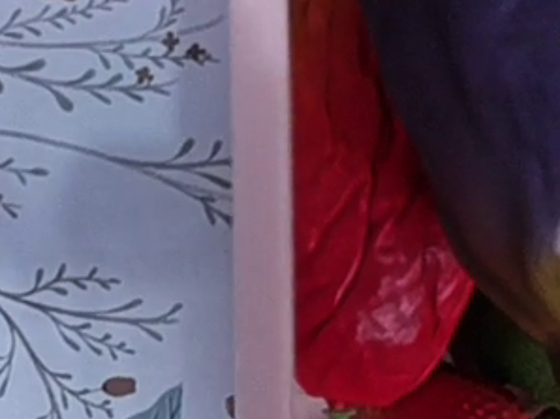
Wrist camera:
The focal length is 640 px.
Q: How far does the camera sit from the spot at pixel 339,387 in inches?
A: 4.6
Q: Please report the distance between the lens and the spot at pixel 74,361. Report lengths in inches.
A: 5.9
Q: What distance separates the spot at pixel 74,57 from the camera in inches?
A: 5.7
Q: Let me know how far beyond the spot at pixel 489,62 the spot at pixel 175,230 sits along the viewing direction. Report lengths in inches.
A: 3.4
Q: Find the distance between the spot at pixel 44,145 and the camera. Report lengths in inches.
A: 5.7
Q: The spot at pixel 489,62 is how far from the spot at pixel 74,361 in inches?
A: 4.9
Q: Report the depth value at the spot at pixel 85,76. Report lengths in inches.
A: 5.7
